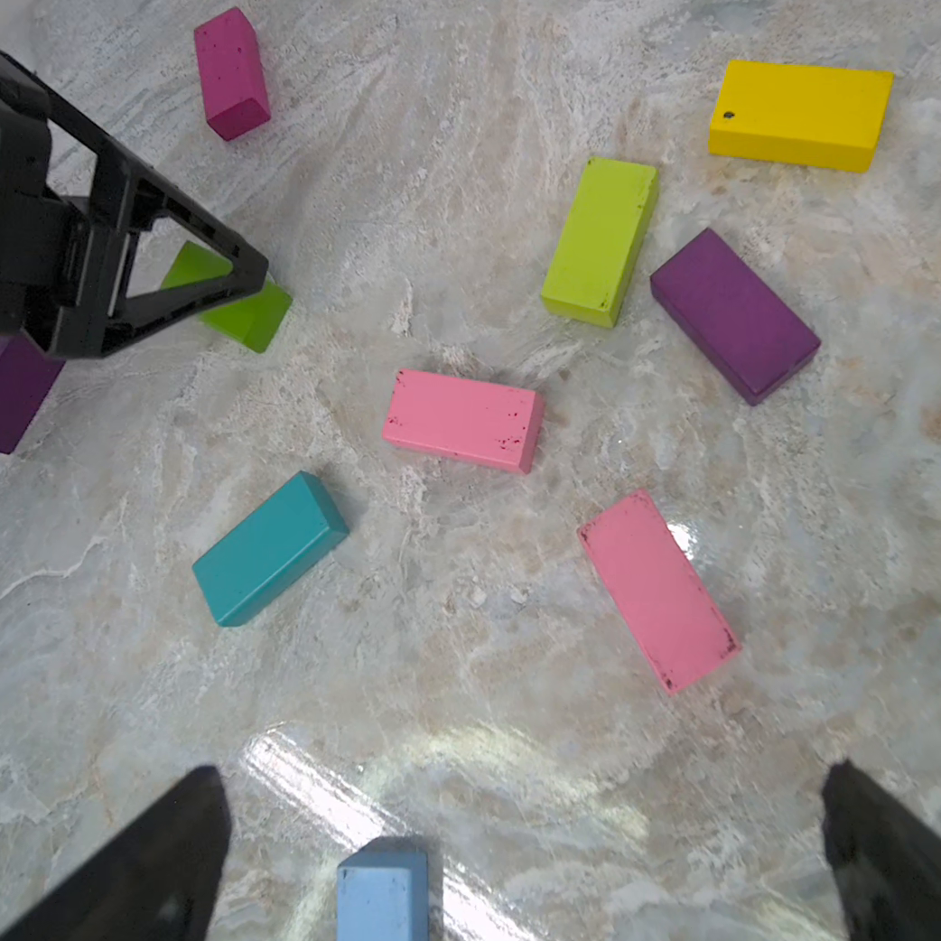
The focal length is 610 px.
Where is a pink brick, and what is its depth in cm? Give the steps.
Location: (647, 573)
Endpoints: (621, 613), (694, 569)
Span in pixels = √((694 - 621)² + (613 - 569)²) = 85 px
Real span ≈ 2.8 cm
Distance from the camera = focal length × real span / span in pixels = 610 × 2.8 / 85 = 20.1 cm
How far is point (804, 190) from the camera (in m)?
0.24
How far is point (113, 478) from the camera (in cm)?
29.3
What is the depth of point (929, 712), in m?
0.19
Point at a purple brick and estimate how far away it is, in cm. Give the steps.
Location: (738, 321)
Endpoints: (677, 253), (789, 377)
Span in pixels = √((789 - 677)² + (377 - 253)²) = 167 px
Real span ≈ 6.0 cm
Distance from the camera = focal length × real span / span in pixels = 610 × 6.0 / 167 = 21.9 cm
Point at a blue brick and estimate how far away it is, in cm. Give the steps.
Location: (293, 528)
Endpoints: (209, 603), (330, 497)
Span in pixels = √((330 - 209)² + (603 - 497)²) = 161 px
Real span ≈ 6.3 cm
Distance from the camera = focal length × real span / span in pixels = 610 × 6.3 / 161 = 23.9 cm
